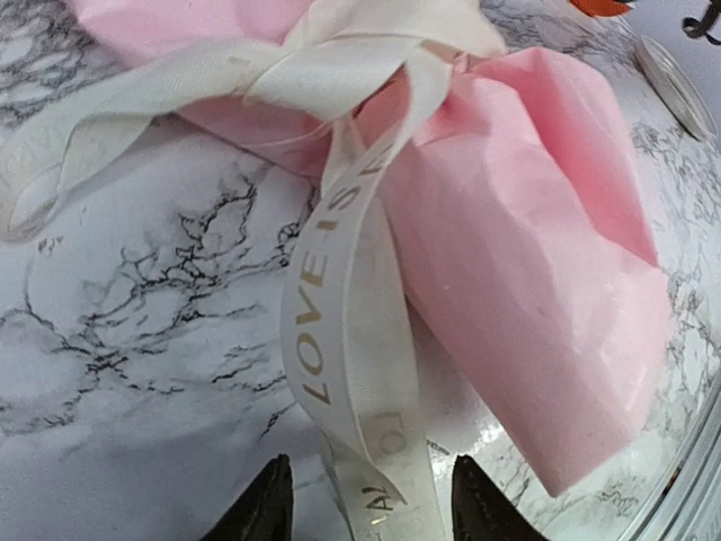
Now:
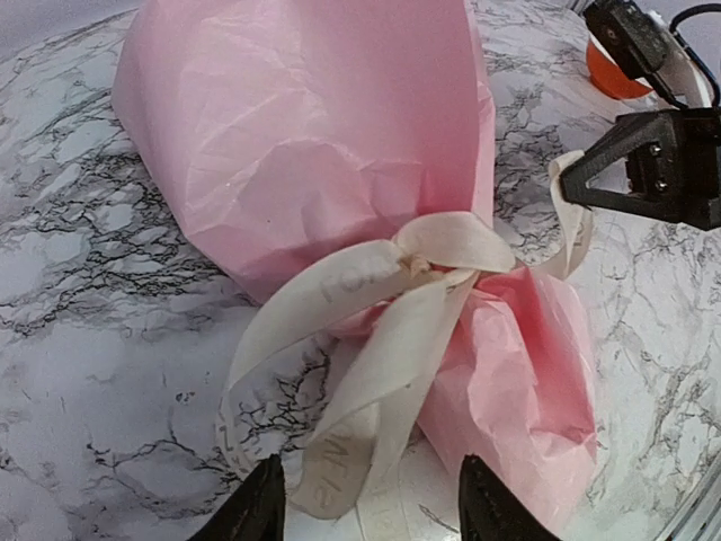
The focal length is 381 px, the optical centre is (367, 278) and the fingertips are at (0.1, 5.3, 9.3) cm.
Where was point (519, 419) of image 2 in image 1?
[573, 212]
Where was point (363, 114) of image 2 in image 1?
out of view
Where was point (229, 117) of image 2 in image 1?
out of view
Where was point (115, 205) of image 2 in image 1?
[14, 40]
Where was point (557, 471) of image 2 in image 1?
[638, 300]
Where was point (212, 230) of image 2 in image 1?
[111, 15]
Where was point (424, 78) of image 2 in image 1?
out of view
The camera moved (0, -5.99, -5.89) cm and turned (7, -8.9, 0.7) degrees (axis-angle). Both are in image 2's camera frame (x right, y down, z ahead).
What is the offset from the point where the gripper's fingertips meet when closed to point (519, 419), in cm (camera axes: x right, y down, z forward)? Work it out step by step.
In image 1: (573, 212)
Lens distortion: too large to triangulate
Depth by eye: about 12.8 cm
Right of the camera: about 5.7 cm
Down from the camera: about 5.3 cm
From the fingertips = (right, down, depth) - fingertips = (5.7, 5.3, 12.8) - (0.1, 5.3, 9.3) = (5.6, 0.0, 3.5) cm
Between the fingers? no
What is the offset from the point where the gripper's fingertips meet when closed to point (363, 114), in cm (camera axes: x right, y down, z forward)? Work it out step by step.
In image 1: out of view, so can't triangulate
Depth by eye: about 18.5 cm
Right of the camera: about -0.2 cm
Down from the camera: about -8.5 cm
From the fingertips = (right, down, depth) - fingertips = (-0.2, -8.5, 18.5) - (0.1, 5.3, 9.3) = (-0.3, -13.8, 9.2) cm
Between the fingers? no
